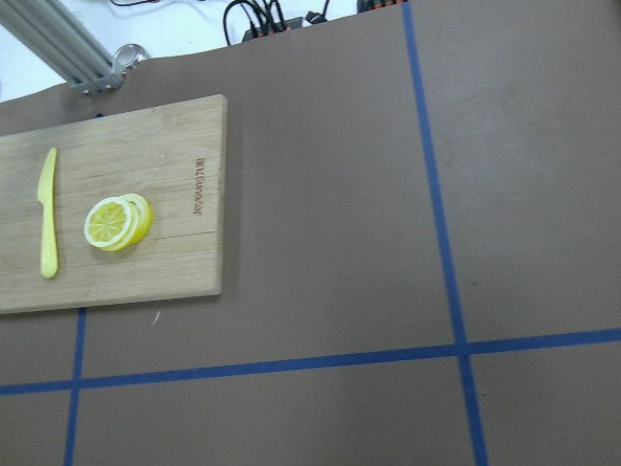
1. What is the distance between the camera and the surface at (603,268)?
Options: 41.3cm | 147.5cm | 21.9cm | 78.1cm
41.3cm
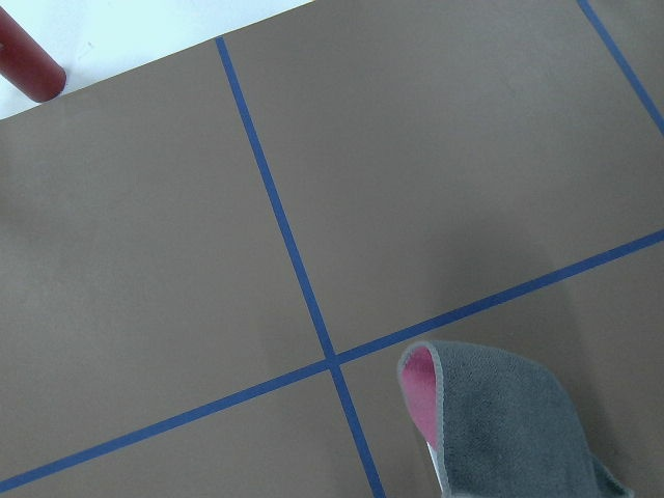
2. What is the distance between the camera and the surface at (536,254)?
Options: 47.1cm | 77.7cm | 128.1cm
47.1cm
